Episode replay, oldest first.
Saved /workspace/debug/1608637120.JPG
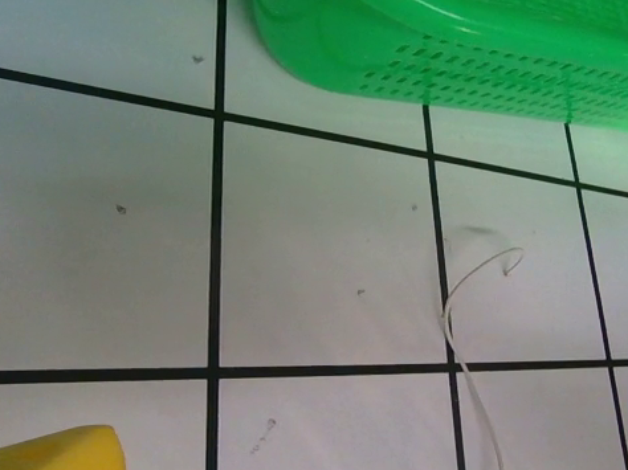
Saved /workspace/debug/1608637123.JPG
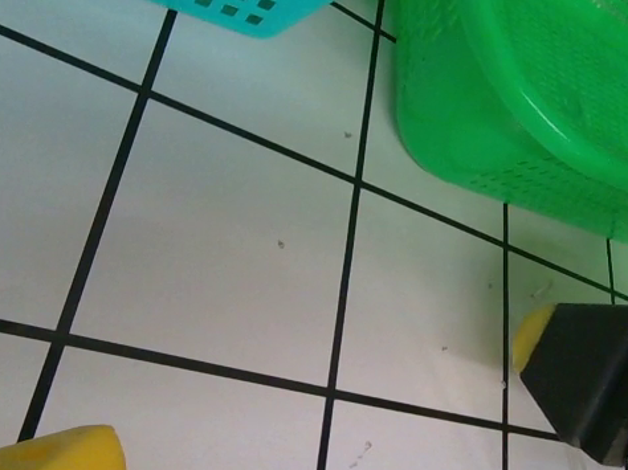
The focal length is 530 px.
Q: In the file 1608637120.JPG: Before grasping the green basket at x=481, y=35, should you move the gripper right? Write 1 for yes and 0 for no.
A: 1
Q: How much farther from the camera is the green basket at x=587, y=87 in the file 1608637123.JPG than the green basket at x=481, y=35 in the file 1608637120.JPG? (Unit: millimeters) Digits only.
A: 243
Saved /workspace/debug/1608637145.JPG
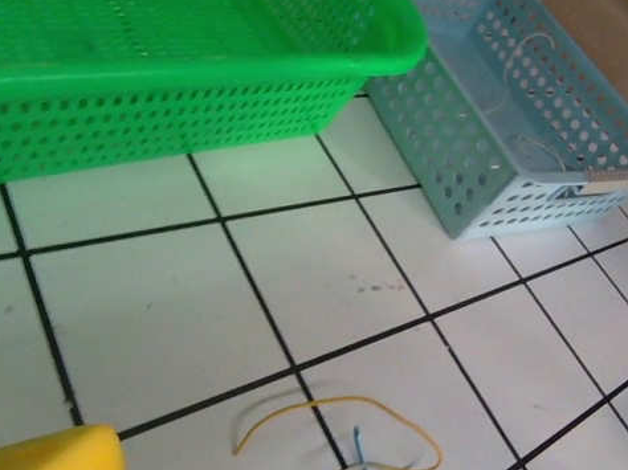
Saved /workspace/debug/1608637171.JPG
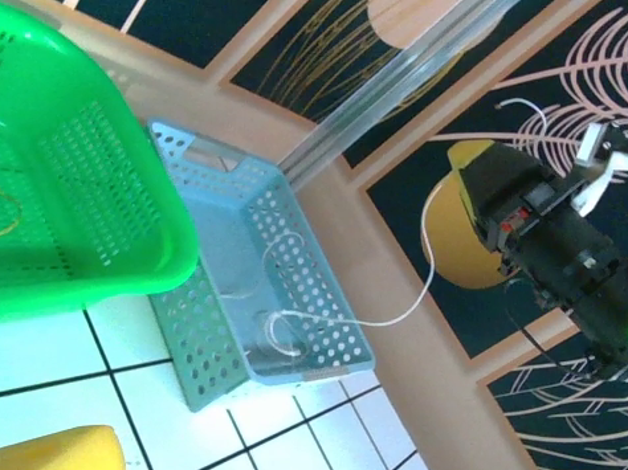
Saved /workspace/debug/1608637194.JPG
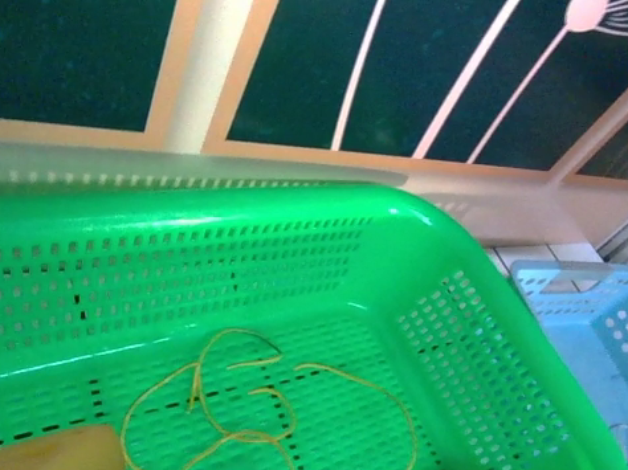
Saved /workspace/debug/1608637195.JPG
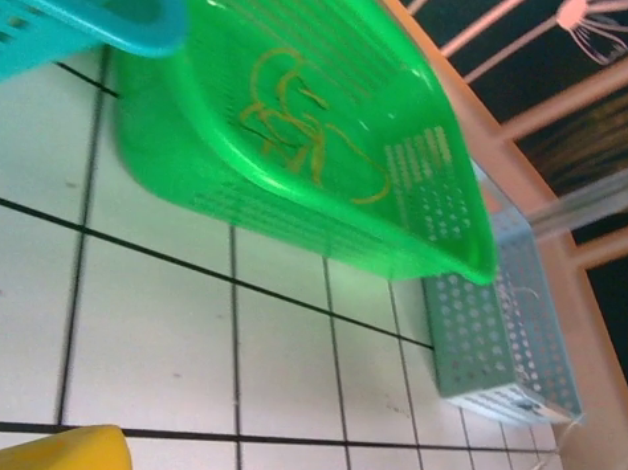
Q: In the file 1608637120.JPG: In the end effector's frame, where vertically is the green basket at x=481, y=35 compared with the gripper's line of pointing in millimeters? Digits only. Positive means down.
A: -64
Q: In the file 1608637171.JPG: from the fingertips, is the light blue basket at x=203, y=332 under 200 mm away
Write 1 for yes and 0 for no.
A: 0
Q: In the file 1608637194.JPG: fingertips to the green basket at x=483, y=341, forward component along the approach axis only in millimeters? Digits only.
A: 226
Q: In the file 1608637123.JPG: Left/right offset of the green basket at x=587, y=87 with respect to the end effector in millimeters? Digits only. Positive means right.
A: 160
